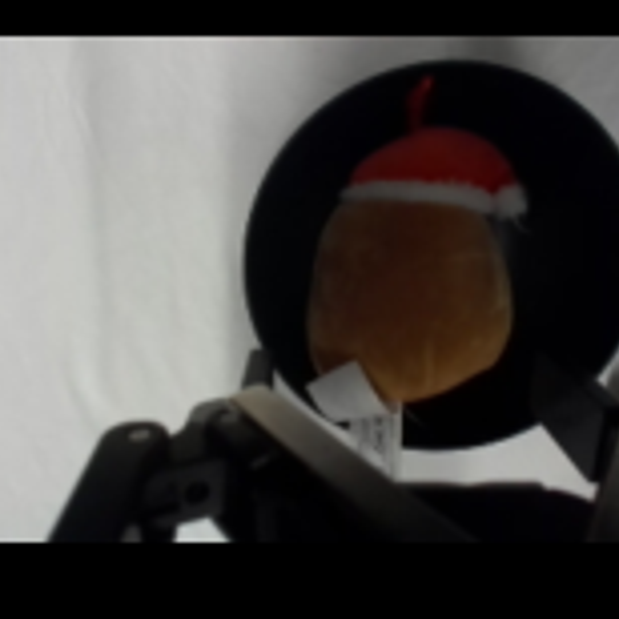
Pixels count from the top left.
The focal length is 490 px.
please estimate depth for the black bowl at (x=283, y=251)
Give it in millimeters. Around 241 mm.
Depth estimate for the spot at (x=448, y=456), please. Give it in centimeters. I'd estimate 30.2 cm.
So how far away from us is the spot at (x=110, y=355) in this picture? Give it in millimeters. The spot at (x=110, y=355) sits about 300 mm away.
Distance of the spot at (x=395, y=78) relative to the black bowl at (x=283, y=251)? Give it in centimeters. Just about 9.3 cm.
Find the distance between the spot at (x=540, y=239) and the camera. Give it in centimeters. The depth is 25.3 cm.
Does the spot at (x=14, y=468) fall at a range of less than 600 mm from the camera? yes
